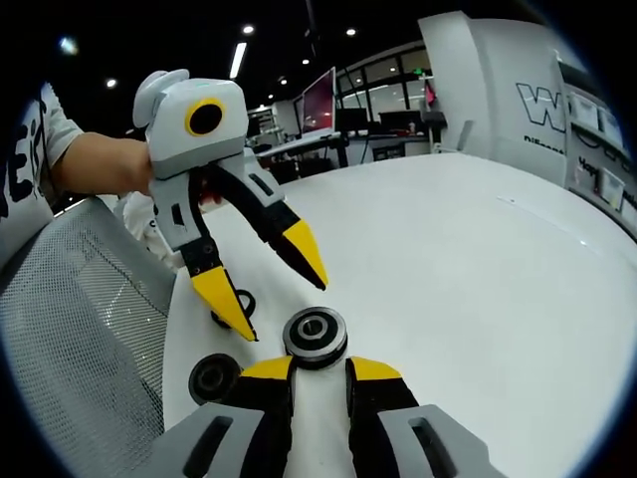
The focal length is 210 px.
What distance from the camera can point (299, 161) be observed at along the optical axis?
2739mm

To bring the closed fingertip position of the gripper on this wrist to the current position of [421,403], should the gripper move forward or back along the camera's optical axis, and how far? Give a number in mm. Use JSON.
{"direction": "back", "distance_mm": 37}

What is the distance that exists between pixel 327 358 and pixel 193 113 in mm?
171

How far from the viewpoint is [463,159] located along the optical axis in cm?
65.8

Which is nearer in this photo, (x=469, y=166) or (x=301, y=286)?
(x=301, y=286)

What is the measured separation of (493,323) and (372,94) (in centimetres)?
418.2

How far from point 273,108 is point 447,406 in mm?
5268

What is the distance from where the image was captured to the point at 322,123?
0.613m

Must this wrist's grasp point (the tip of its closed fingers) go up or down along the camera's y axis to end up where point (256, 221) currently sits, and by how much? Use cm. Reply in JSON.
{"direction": "up", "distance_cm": 8.5}

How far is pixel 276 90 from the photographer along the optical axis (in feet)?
11.673

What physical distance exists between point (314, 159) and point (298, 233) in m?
2.568

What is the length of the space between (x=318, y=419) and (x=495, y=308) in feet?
0.525

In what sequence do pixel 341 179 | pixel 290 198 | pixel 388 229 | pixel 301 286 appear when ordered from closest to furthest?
pixel 301 286 → pixel 388 229 → pixel 290 198 → pixel 341 179

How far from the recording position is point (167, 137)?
0.284 ft

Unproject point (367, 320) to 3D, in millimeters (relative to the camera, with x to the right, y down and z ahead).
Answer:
(36, 51, 152)

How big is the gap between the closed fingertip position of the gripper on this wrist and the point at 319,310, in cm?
2.9

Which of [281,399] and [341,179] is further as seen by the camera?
[341,179]

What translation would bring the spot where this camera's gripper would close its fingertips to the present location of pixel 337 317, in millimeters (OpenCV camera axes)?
(7, -19, 10)

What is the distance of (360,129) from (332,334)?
2.582 meters

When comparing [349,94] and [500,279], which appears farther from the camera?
[349,94]

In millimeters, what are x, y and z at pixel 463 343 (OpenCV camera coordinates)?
(101, 64, 114)

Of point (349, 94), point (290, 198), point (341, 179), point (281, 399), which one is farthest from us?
point (349, 94)

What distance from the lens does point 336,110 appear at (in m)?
0.533

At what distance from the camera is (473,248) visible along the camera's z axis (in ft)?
0.647

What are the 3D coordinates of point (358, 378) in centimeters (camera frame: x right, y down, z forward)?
(1.7, 5.6, 8.1)

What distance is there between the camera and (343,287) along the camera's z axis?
0.187m

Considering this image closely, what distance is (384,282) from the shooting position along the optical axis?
18.2 cm
